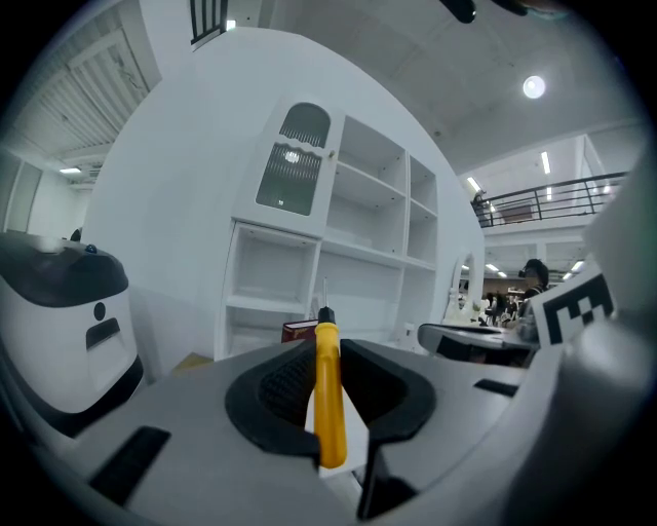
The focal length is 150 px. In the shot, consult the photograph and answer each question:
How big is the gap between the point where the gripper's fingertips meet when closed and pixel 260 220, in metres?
0.442

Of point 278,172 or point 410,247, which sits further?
point 410,247

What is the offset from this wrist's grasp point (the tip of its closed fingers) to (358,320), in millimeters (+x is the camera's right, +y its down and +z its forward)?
(183, 291, 775)

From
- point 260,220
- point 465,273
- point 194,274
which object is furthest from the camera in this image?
point 465,273

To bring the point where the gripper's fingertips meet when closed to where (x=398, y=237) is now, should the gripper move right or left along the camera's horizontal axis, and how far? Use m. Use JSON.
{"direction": "right", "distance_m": 0.346}

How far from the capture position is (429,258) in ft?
2.712

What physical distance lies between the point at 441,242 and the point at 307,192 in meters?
1.331

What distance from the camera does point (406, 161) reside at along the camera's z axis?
28.31 inches

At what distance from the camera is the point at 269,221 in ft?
1.510

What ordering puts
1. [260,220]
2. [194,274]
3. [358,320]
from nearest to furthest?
[260,220] < [194,274] < [358,320]

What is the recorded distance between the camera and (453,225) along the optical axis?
1326mm

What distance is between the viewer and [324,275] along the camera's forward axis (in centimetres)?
81.1

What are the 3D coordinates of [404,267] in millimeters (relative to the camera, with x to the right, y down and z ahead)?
(493, 32, 918)

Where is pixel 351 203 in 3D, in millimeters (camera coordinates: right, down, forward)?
(144, -342, 863)

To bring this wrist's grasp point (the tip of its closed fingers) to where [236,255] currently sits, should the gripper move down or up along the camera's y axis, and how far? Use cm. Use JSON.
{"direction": "up", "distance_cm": 7.8}

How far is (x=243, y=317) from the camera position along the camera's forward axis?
0.651m

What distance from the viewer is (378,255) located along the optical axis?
65.7 cm

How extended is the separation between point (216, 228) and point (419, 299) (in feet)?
3.840

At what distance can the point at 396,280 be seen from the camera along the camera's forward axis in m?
0.995

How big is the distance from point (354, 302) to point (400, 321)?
381mm

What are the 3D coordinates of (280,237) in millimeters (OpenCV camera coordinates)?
(-165, -89, 537)

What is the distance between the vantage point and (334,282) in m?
0.831

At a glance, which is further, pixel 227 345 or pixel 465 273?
pixel 465 273

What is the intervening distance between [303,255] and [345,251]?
201 millimetres

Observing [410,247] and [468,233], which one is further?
[468,233]

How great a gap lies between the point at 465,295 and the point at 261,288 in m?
2.119

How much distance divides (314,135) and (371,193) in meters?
0.391
